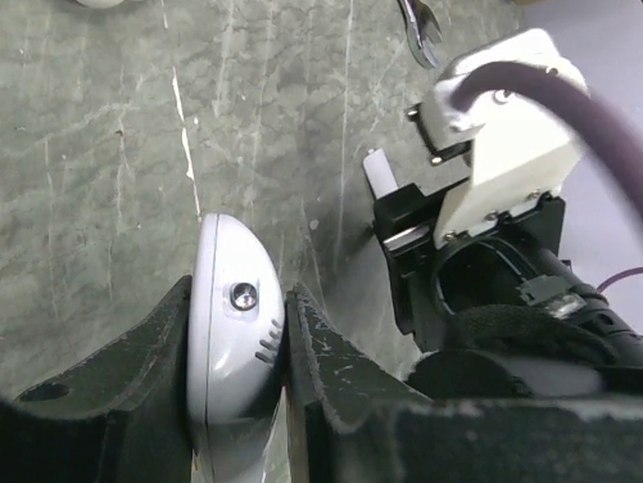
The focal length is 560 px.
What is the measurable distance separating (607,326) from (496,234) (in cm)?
5.7

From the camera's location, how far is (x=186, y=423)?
108mm

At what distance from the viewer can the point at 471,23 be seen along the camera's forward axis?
54.8 centimetres

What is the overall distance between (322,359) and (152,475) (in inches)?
1.27

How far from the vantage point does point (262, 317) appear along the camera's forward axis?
0.113 meters

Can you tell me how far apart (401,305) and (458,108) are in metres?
0.132

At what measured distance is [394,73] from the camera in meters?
0.410

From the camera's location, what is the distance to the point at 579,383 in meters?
0.166

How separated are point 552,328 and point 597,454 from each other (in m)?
0.186

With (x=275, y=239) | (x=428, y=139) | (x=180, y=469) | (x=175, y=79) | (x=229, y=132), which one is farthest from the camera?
(x=275, y=239)

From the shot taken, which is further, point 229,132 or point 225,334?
point 229,132

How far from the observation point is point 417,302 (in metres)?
0.263

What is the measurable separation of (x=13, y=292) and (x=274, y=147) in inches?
6.05

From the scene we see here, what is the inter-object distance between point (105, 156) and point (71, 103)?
0.023 meters

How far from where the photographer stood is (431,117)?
0.206 meters

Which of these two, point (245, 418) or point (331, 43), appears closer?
point (245, 418)

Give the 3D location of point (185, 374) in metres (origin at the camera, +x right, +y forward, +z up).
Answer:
(-0.026, 0.105, -0.025)

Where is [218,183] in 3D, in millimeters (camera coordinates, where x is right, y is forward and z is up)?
(-48, 256, 27)

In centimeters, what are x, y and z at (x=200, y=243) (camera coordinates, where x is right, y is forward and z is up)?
(-2.6, 11.7, 0.0)

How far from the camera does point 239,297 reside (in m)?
0.112

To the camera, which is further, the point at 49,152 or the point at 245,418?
the point at 49,152

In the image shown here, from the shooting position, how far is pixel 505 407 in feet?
0.118

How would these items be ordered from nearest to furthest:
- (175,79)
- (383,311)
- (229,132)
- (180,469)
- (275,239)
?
(180,469)
(175,79)
(229,132)
(275,239)
(383,311)
